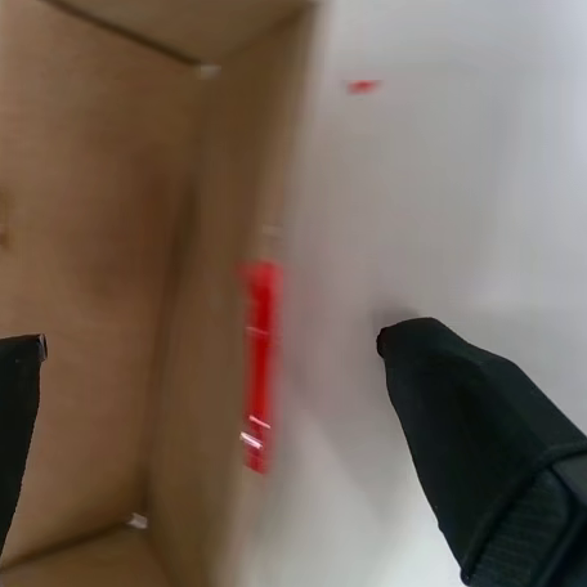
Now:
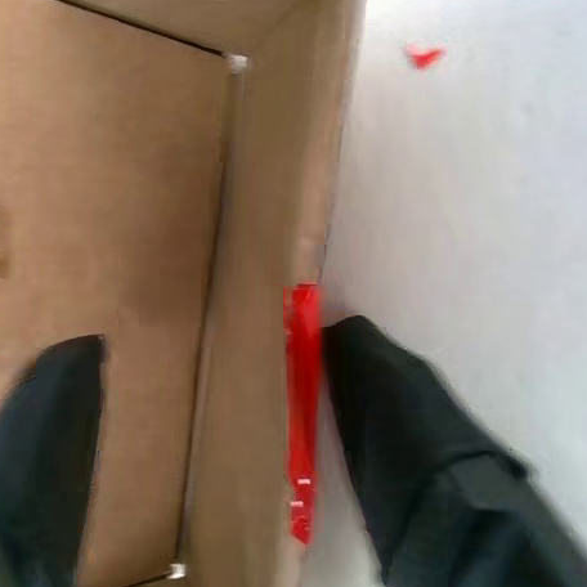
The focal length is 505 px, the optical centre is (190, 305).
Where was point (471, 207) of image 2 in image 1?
[393, 209]
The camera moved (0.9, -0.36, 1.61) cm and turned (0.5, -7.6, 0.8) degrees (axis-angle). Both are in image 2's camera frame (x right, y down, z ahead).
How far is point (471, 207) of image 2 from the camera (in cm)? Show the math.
Match in image 1: (393, 209)
Lens distortion: small
Corrected for the turn = (393, 209) rotated by (-0.5, 7.6, -0.8) degrees = (474, 204)
Shift in x = 474 - 471 = 3 px, too small to triangulate
Depth ≈ 8.0 cm
